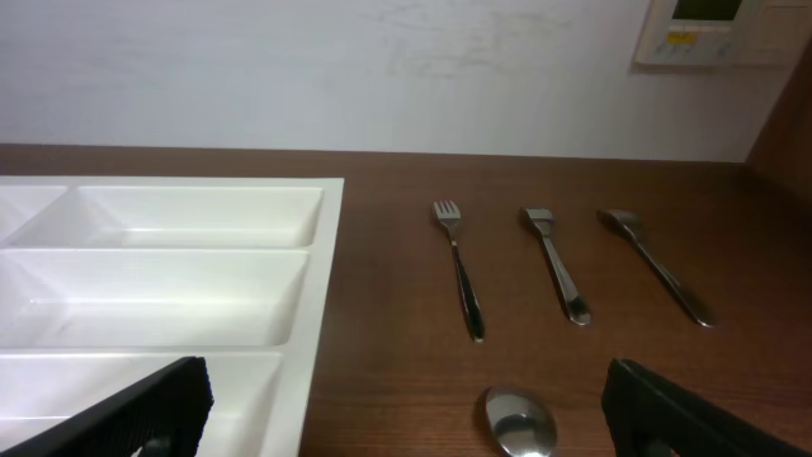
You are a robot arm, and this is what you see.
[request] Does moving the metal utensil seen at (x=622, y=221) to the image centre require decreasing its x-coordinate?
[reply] Yes.
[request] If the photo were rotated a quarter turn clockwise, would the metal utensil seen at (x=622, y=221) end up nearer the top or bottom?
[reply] Bottom.
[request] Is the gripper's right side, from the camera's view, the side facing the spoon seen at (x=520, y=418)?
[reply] Yes.
